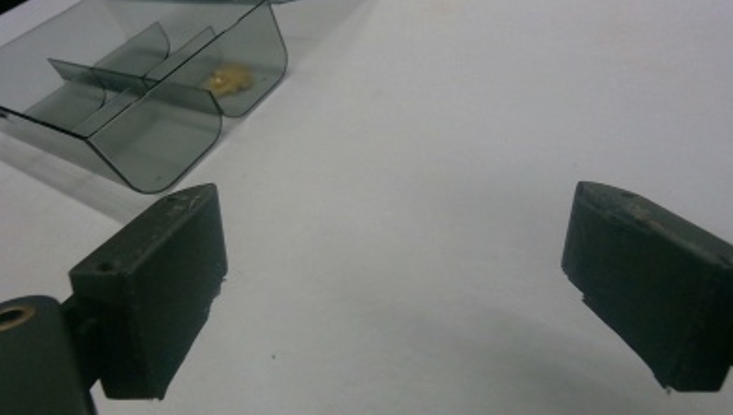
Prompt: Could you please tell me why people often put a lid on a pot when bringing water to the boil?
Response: A lid keeps heat in, so the water boils sooner.

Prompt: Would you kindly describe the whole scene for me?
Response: Two dark gripper fingers are spread apart over a plain white surface. At the upper left is a clear, grey-tinted container with dividers, and a small yellowish-brown item can be seen in one of its sections.

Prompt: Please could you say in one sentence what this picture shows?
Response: The picture shows an open gripper above a white surface, with a transparent divided container at the upper left.

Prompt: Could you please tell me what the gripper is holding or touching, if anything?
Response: Nothing at all

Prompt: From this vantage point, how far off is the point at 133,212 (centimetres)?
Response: Approx. 19.7 cm.

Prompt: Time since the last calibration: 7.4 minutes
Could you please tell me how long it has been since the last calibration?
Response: 7.4 minutes

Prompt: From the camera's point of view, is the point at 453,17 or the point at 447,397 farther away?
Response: The point at 453,17.

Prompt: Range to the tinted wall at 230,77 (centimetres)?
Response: Approx. 21.5 cm.

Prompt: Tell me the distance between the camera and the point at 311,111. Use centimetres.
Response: Approx. 22.2 cm.

